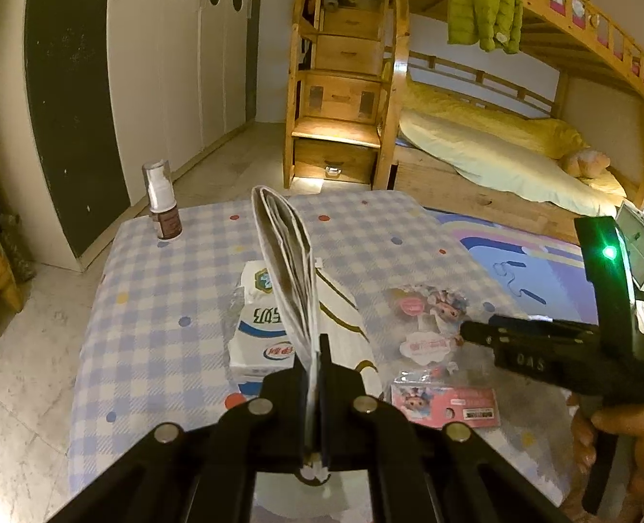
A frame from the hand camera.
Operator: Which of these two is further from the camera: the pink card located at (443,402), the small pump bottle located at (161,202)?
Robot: The small pump bottle
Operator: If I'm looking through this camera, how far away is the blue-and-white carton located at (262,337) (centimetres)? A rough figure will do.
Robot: 19 cm
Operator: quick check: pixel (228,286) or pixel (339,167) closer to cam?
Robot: Pixel (228,286)
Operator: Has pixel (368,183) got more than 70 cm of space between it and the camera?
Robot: Yes
